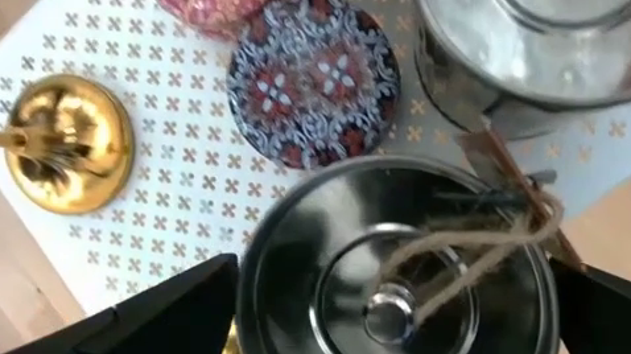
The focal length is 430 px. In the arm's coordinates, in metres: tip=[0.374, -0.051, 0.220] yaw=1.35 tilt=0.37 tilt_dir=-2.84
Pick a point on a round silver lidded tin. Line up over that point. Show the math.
Round silver lidded tin: pixel (396, 296)
Spot straight below the gripper: (398, 273)
Offset right in the picture ~ 0.001 m
Offset up in the picture ~ -0.001 m
Picture right, in the arm's axes = (cos(yaw), sin(yaw)) = (cos(1.35), sin(1.35)) = (0.219, 0.976)
Picture up, in the arm's axes = (-sin(yaw), cos(yaw)) = (-0.976, 0.219)
Move = offset right * picture right + offset up * picture up = 0.001 * (0.219, 0.976) + (-0.001) * (-0.976, 0.219) = (0.001, 0.001) m
Target = tip + move = (0.374, -0.051) + (0.001, 0.001) = (0.375, -0.050) m
Length of the move = sqrt(0.001**2 + 0.001**2) = 0.001 m
Lined up before the move (within 0.02 m)? 0.001 < 0.02, so yes
